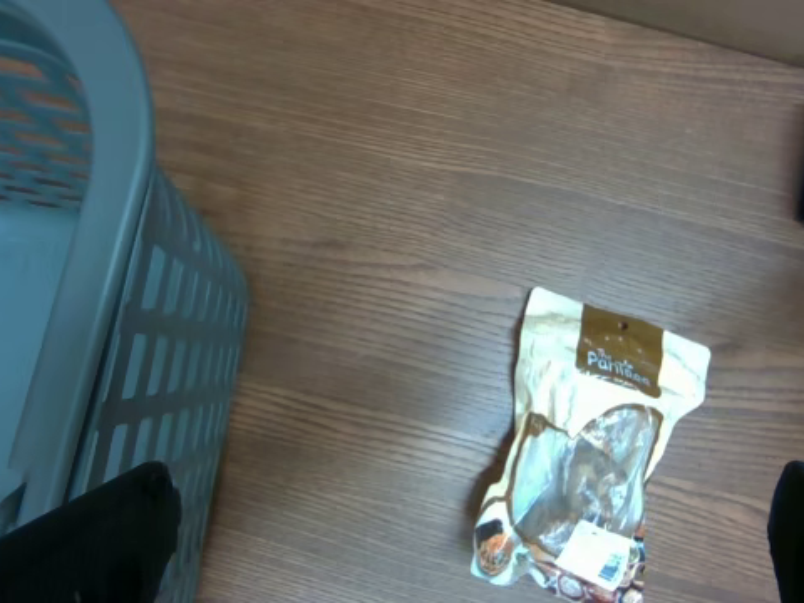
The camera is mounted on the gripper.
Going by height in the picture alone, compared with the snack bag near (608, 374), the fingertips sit lower.
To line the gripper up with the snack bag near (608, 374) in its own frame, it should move 122 millimeters right and 156 millimeters down.
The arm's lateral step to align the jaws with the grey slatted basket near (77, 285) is 104 millimeters left.
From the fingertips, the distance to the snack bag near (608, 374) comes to 338 millimeters.
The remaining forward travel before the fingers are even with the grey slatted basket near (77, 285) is 68 millimeters.
